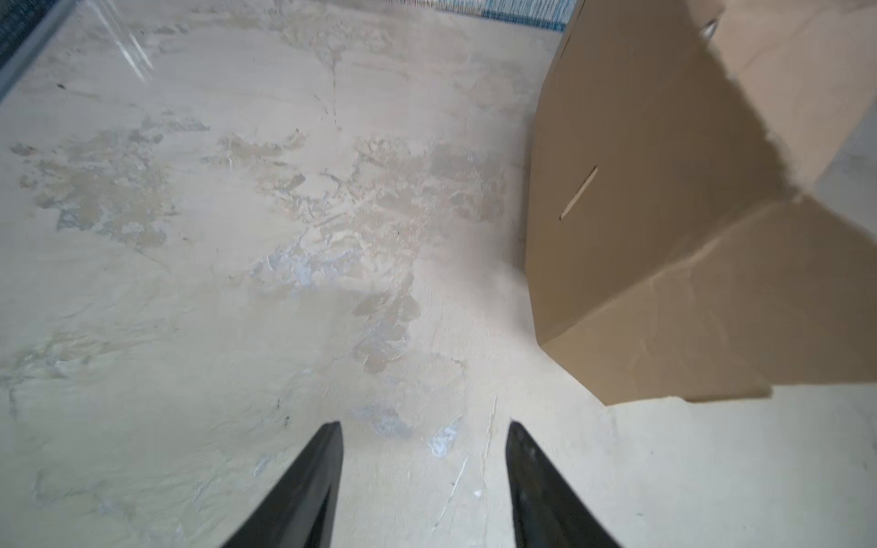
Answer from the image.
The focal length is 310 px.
Which lateral side of the fingertips, as seen in the photo, is the slit at pixel [592, 176] on?
Answer: right
Moving the brown corrugated cardboard box at pixel [705, 284] toward the slit at pixel [592, 176]: up or down, as seen in the picture?
Answer: up
Measured from the camera, is the brown corrugated cardboard box at pixel [705, 284] farther or closer than the slit at pixel [592, 176]?
Answer: closer
Hey, can you tell whether the gripper is left or right of the brown corrugated cardboard box at pixel [705, 284] in this picture?
Answer: left
